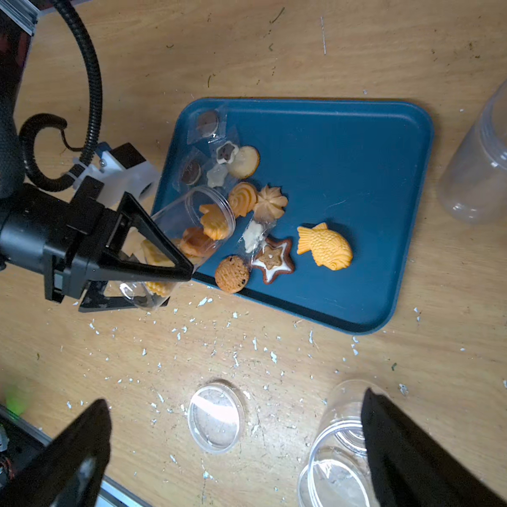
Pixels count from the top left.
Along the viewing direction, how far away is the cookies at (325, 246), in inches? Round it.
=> 11
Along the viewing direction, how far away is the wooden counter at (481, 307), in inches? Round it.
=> 10
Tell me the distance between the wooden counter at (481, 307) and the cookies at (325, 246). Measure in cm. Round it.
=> 14
